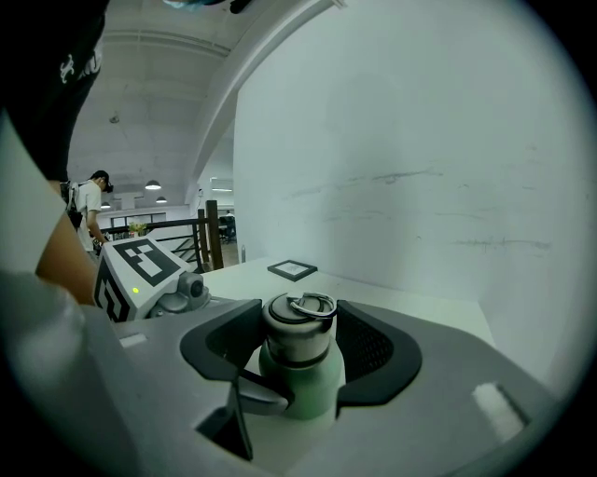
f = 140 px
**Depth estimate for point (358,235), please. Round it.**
Around 37 cm

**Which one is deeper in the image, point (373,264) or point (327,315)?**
Point (373,264)

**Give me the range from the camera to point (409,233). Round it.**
Around 28 cm

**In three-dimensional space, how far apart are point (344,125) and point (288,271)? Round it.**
Around 49 cm

